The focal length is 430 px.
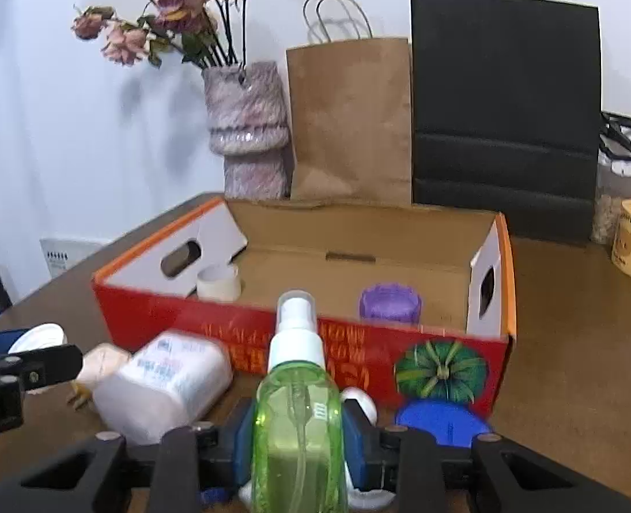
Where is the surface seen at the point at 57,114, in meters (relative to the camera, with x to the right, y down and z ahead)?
(-0.698, -0.412, 0.979)

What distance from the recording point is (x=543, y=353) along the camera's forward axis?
1.050 ft

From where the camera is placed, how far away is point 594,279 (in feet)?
1.403

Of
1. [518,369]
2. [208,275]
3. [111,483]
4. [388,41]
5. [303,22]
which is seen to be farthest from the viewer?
[303,22]

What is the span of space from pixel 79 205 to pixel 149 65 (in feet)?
1.619

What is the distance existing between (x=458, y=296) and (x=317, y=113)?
399 millimetres

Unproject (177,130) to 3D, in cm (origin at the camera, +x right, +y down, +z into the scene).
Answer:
(-29.1, -27.5, 85.8)

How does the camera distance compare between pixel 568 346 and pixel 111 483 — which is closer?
pixel 111 483

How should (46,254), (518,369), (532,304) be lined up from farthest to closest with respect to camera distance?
(46,254) → (532,304) → (518,369)

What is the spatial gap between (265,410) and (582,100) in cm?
54.2

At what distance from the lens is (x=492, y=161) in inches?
20.92

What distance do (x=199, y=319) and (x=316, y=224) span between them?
23.2 cm

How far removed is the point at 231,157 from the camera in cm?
69.7

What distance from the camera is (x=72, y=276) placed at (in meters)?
0.536

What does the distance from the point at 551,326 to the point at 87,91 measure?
1077 millimetres

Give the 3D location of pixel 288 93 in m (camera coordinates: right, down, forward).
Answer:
(-0.045, -0.288, 0.717)

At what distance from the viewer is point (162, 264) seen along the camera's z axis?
0.418 metres

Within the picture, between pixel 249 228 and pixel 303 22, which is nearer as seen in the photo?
pixel 249 228

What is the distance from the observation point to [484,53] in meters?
0.483

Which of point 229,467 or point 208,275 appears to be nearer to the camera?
point 229,467

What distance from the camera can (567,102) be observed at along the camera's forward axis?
454 mm

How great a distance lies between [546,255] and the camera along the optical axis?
0.492m

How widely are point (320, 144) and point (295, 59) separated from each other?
0.154m
